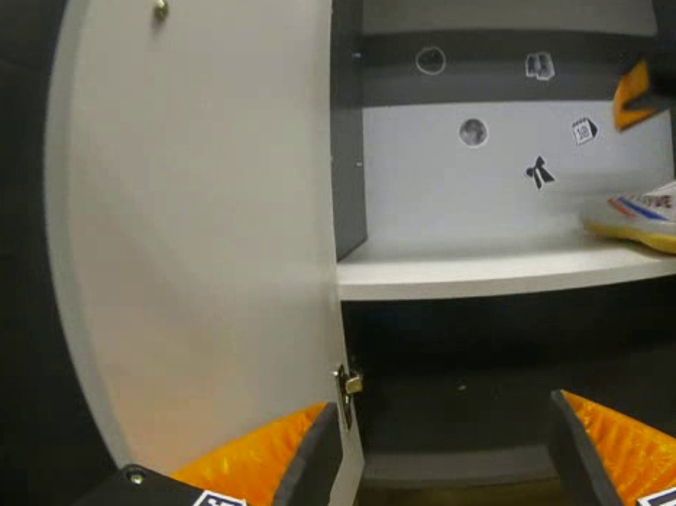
- Point x=513, y=58 and point x=475, y=446: which is further from the camera?
- Point x=513, y=58
- Distance between point x=505, y=346 and point x=624, y=337 please
- 16.5 cm
- distance from camera to point x=436, y=227?
- 57.3 cm
